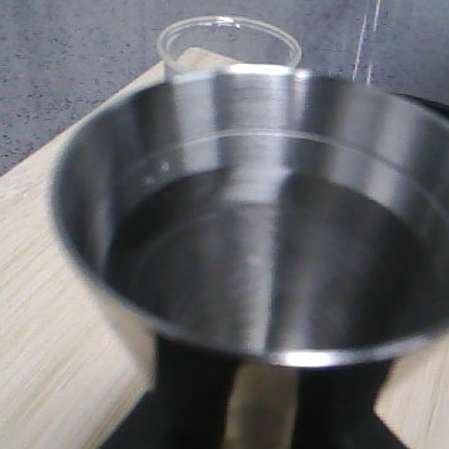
Prompt: Please state the horizontal and vertical adjustment that aligns the gripper's axis with the jigger. Measure in mm. Just the number. Count right and down as positive.
Response: [+5, -31]

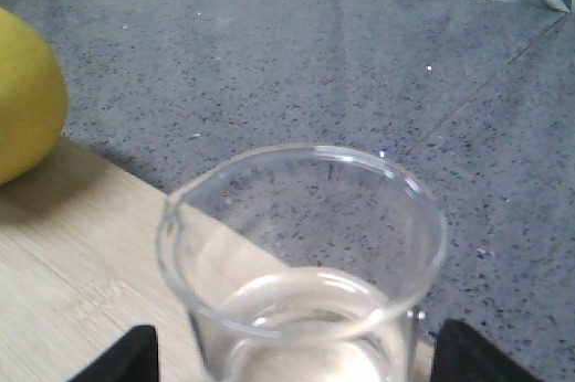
Prompt: Please state the horizontal and vertical adjustment that aligns the gripper's axis with the lemon. Measure in mm. Just the number. Use signs: + is right and down.
Response: [-93, -48]

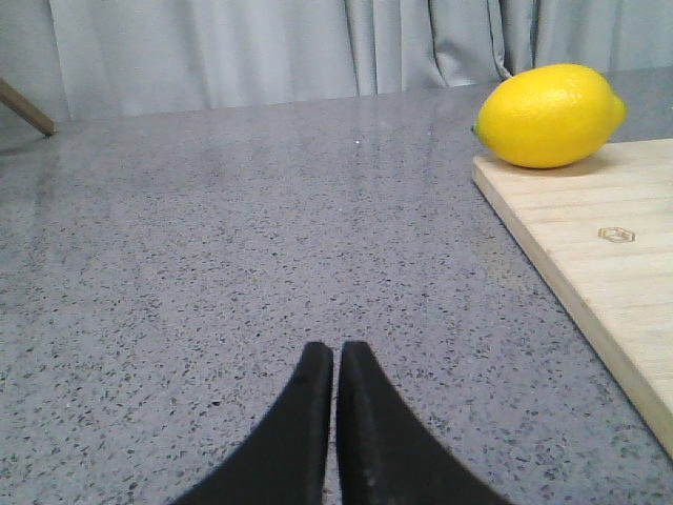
Prompt: Please state the horizontal and vertical adjustment that aligns the gripper's axis with the lemon. Measure in mm. Just the number. Positive means right and down.
Response: [+134, -26]

